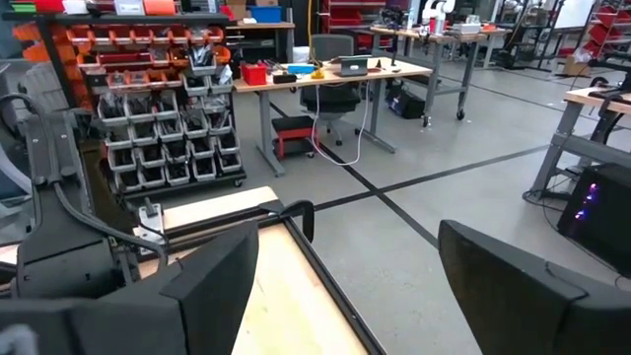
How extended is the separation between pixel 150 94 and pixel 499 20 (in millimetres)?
5406

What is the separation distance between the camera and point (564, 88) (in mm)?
5067

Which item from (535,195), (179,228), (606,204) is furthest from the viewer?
(535,195)

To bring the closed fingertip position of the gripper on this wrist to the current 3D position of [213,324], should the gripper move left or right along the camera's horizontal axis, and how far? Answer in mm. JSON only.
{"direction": "left", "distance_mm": 34}

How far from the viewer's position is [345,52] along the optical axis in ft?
10.08

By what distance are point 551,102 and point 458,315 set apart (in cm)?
447.3

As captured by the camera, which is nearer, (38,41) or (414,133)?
(38,41)

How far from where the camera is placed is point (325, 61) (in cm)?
293.7

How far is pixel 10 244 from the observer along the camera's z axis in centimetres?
72.6

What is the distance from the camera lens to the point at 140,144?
2121mm

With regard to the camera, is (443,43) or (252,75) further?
(443,43)

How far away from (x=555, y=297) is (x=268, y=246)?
0.72 meters

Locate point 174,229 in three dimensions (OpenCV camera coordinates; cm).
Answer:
(-34.3, 12.1, 76.7)

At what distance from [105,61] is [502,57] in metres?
6.23

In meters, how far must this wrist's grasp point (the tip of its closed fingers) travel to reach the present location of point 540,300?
0.06

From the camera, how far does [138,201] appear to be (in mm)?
2250

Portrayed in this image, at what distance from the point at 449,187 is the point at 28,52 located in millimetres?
3091

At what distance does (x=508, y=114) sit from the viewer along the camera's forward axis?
4.11m

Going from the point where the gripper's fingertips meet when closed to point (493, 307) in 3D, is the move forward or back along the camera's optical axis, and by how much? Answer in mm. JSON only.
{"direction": "back", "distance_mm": 32}

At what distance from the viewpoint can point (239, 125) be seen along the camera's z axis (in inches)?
143.10

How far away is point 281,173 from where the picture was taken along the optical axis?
2679mm

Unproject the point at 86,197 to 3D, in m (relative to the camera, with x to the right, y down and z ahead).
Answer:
(-0.216, 0.018, 0.297)

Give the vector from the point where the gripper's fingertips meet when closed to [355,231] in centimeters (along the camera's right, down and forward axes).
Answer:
(24.4, 32.5, 199.5)

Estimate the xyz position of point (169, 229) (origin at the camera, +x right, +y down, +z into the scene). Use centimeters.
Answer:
(-35.6, 12.2, 76.9)

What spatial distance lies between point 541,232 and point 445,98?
120.81 inches

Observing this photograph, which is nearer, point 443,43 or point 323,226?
point 323,226

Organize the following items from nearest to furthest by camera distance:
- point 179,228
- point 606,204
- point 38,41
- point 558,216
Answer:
point 179,228
point 606,204
point 38,41
point 558,216
